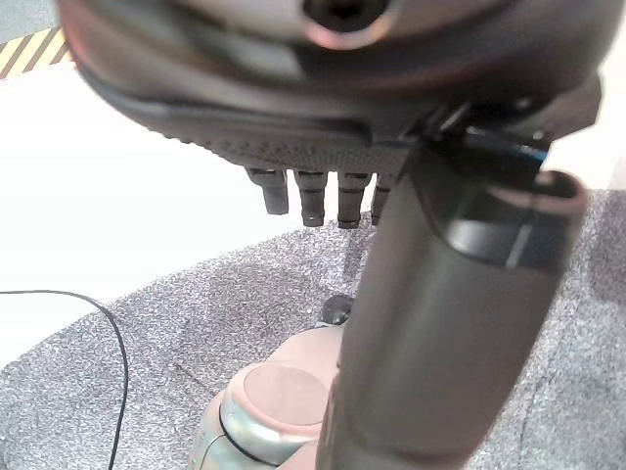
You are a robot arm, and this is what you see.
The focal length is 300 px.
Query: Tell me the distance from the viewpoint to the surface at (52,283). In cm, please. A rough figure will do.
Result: Somewhere near 52 centimeters.
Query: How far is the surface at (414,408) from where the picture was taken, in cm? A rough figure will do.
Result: 7 centimeters.
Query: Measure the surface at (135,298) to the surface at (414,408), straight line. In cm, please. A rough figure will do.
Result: About 57 centimeters, straight-line.
